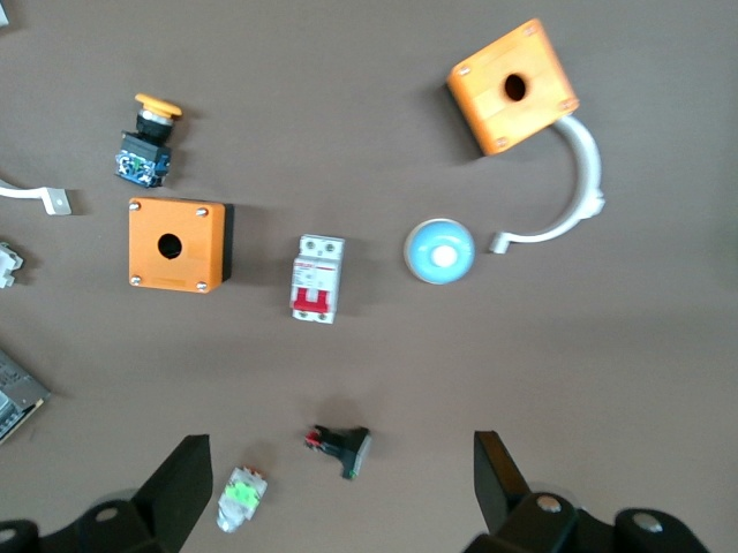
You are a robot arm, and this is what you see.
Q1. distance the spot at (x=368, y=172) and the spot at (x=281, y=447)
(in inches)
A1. around 12.1 inches

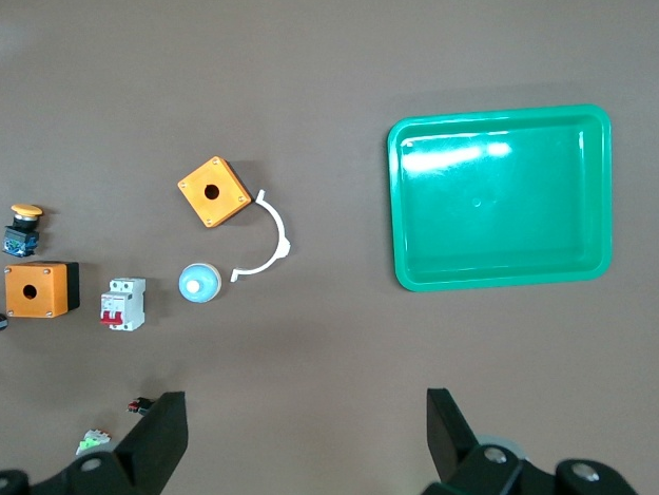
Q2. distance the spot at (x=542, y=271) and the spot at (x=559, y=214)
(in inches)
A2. around 3.8 inches

